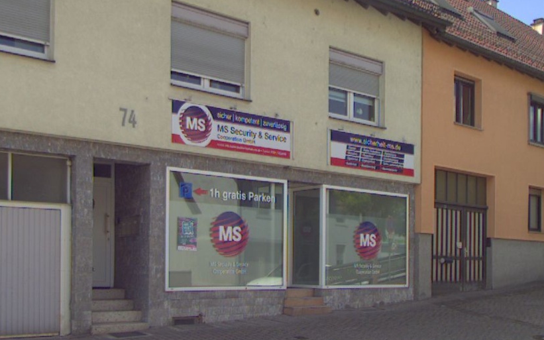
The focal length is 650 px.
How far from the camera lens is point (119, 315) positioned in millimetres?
11358

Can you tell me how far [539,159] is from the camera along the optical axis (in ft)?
68.9

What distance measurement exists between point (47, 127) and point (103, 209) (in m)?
2.89

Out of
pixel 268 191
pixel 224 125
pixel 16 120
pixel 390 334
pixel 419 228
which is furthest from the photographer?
pixel 419 228

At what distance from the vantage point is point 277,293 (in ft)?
44.1

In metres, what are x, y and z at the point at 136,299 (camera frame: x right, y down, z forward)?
(-2.50, 2.28, 11.71)

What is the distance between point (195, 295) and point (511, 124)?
1199 centimetres

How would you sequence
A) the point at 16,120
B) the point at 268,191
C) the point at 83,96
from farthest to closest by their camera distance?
the point at 268,191
the point at 83,96
the point at 16,120

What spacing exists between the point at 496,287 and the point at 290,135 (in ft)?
25.3

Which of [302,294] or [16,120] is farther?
[302,294]

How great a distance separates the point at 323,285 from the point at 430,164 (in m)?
4.70

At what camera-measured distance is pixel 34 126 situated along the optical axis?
33.8ft

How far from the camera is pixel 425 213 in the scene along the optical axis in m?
16.7

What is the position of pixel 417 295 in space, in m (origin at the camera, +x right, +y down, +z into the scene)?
(3.52, 2.96, 16.06)

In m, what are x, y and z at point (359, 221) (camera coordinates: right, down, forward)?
(2.01, 1.16, 15.36)

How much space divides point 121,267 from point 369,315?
518cm

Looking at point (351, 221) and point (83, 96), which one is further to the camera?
point (351, 221)

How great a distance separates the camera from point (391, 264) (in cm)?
1659

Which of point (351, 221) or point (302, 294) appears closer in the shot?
point (302, 294)

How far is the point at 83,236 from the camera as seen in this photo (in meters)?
10.7

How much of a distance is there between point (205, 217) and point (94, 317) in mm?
2803

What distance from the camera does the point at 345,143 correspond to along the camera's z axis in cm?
1497

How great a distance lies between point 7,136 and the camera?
9.99m
